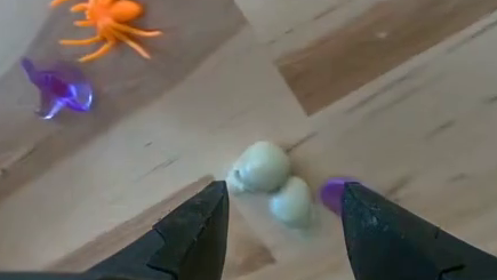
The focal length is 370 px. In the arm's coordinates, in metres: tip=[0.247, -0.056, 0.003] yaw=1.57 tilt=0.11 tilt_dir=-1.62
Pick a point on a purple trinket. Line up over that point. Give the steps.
Purple trinket: pixel (58, 92)
Going straight down, the gripper lands at: (289, 189)
Error right in the picture ≈ -0.079 m
Error up in the picture ≈ 0.028 m
Picture right, in the arm's axes = (cos(yaw), sin(yaw)) = (cos(1.57), sin(1.57)) = (0.001, 1.000)
Picture up, in the arm's axes = (-sin(yaw), cos(yaw)) = (-1.000, 0.001)
Move = error right · picture right + error up · picture up = -0.079 · (0.001, 1.000) + 0.028 · (-1.000, 0.001) = (-0.028, -0.079) m
Goal = tip + move = (0.247, -0.056) + (-0.028, -0.079) = (0.219, -0.135) m
Distance to move = √((-0.028)² + (-0.079)²) = 0.084 m
Lined up before moving (within 0.02 m)? 0.084 ≥ 0.02, so no
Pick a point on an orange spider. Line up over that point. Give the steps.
Orange spider: pixel (107, 12)
Going straight down, the gripper lands at: (289, 189)
Error right in the picture ≈ -0.056 m
Error up in the picture ≈ 0.053 m
Picture right, in the arm's axes = (cos(yaw), sin(yaw)) = (cos(1.57), sin(1.57)) = (0.001, 1.000)
Picture up, in the arm's axes = (-sin(yaw), cos(yaw)) = (-1.000, 0.001)
Move = error right · picture right + error up · picture up = -0.056 · (0.001, 1.000) + 0.053 · (-1.000, 0.001) = (-0.053, -0.056) m
Goal = tip + move = (0.247, -0.056) + (-0.053, -0.056) = (0.194, -0.112) m
Distance to move = √((-0.053)² + (-0.056)²) = 0.077 m
Lined up before moving (within 0.02 m)? 0.077 ≥ 0.02, so no
